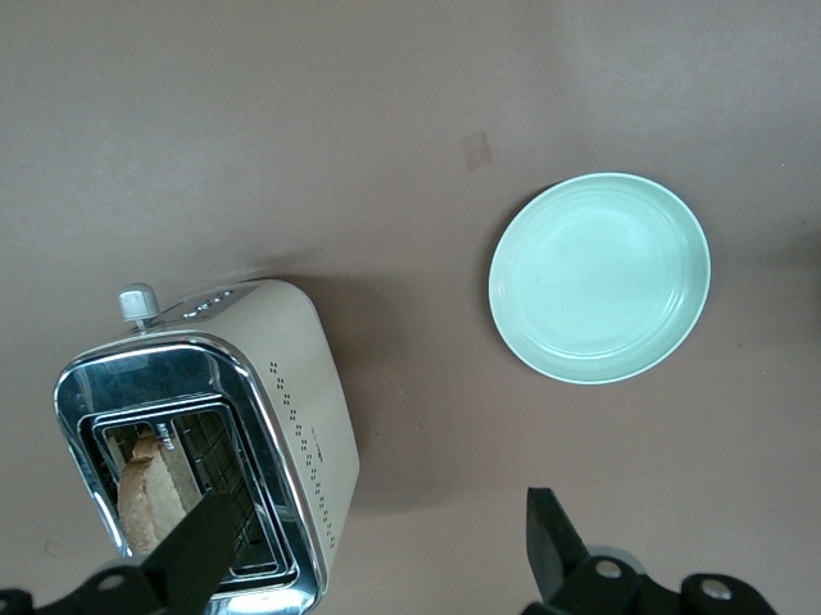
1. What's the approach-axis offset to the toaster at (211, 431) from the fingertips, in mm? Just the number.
201
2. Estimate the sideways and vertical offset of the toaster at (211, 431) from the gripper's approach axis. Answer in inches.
5.6 to the left / 1.7 down
